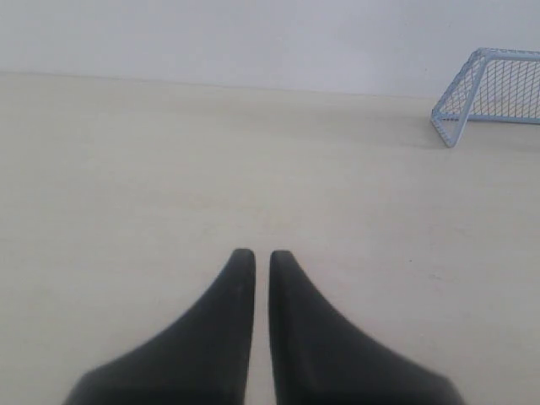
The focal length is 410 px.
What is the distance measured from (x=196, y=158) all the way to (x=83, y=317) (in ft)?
0.760

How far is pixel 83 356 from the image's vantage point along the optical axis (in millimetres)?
290

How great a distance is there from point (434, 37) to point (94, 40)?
0.520m

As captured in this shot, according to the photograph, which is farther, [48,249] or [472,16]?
[472,16]

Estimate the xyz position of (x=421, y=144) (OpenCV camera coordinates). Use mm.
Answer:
(198, -51, 540)

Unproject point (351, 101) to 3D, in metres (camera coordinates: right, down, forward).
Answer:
(0.130, -0.129, 0.651)

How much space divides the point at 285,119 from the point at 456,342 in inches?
14.83

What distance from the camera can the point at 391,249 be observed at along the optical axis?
37.8cm

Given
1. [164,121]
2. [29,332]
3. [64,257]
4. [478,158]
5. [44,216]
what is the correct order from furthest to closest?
[164,121], [478,158], [44,216], [64,257], [29,332]

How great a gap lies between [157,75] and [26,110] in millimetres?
199

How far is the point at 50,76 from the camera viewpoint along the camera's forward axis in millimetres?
696

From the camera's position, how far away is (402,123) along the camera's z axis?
1.942ft

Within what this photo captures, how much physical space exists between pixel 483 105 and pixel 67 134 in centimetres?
56.4

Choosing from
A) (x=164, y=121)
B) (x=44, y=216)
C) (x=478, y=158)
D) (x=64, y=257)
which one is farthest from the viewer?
(x=164, y=121)

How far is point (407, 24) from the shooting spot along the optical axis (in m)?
0.607

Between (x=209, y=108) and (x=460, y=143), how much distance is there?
34.8cm

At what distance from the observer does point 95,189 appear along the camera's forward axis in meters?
0.445

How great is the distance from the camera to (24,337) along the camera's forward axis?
302mm

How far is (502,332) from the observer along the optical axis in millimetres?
306

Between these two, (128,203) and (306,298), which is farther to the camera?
(128,203)

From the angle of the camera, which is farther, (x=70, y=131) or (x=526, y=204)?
(x=70, y=131)

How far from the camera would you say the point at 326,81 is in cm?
66.7

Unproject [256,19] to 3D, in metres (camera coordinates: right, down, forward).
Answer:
(-0.018, -0.244, 0.621)
